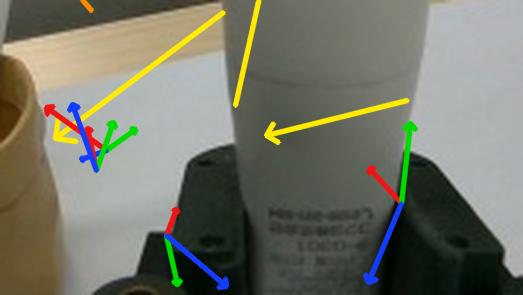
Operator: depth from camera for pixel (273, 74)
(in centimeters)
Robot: 7 cm
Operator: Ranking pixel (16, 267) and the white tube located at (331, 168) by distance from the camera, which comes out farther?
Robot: pixel (16, 267)
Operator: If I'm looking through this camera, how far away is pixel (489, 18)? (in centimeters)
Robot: 40 cm
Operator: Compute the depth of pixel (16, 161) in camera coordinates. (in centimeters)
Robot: 17 cm
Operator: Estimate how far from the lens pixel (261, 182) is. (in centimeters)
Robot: 8 cm
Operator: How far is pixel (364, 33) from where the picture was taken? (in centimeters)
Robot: 7 cm
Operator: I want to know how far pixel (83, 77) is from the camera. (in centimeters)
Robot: 37 cm
